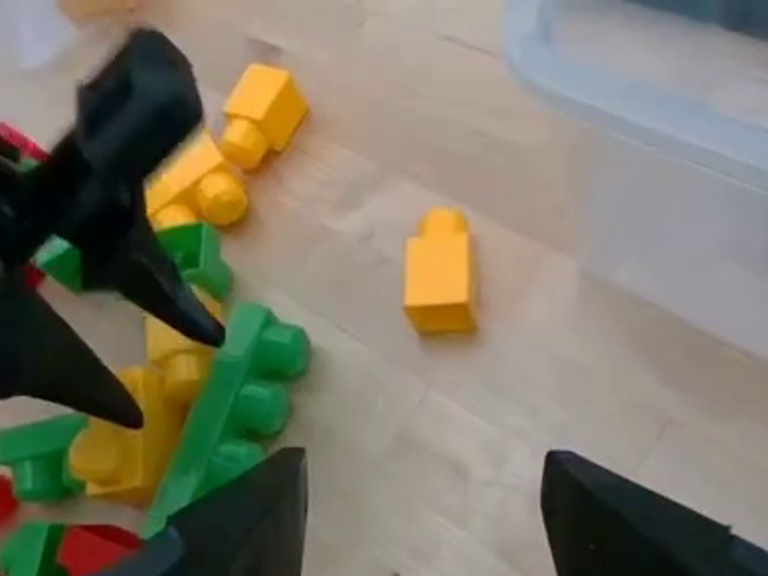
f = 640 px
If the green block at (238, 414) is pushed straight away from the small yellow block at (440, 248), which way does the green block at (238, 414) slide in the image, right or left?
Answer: Left.
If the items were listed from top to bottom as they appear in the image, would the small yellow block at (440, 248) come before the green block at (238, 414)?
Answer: Yes.
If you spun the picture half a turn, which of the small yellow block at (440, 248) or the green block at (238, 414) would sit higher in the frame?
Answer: The green block.
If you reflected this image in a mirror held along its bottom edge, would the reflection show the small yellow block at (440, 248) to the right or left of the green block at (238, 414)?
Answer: Right.
